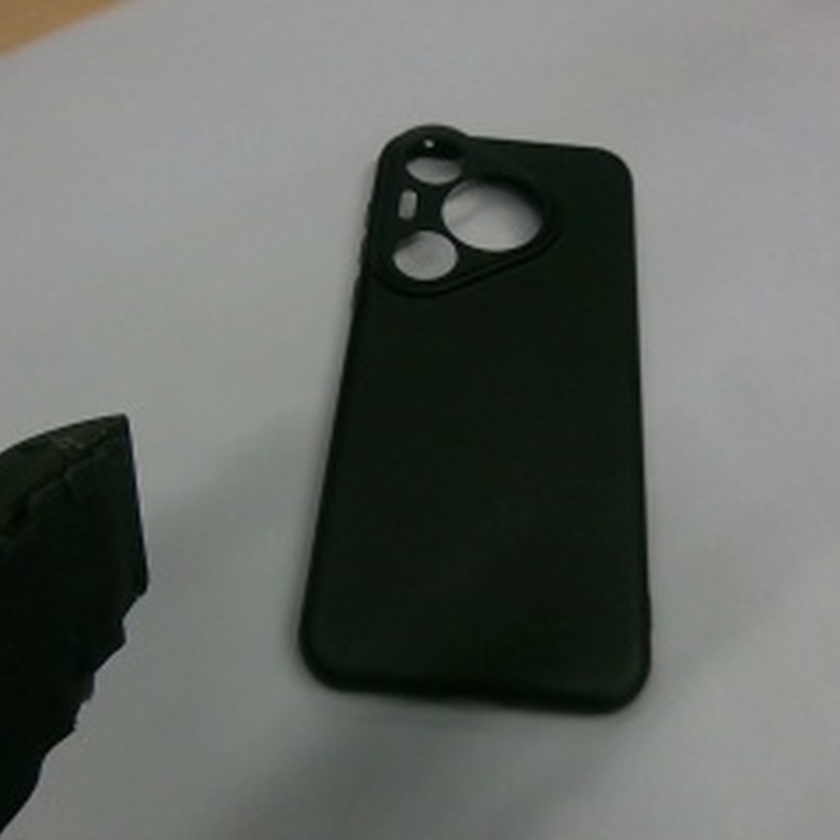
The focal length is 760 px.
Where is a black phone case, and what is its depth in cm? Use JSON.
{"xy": [481, 547], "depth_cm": 17.5}
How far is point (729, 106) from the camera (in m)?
0.258
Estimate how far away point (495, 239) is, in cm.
22.0
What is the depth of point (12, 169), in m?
0.236
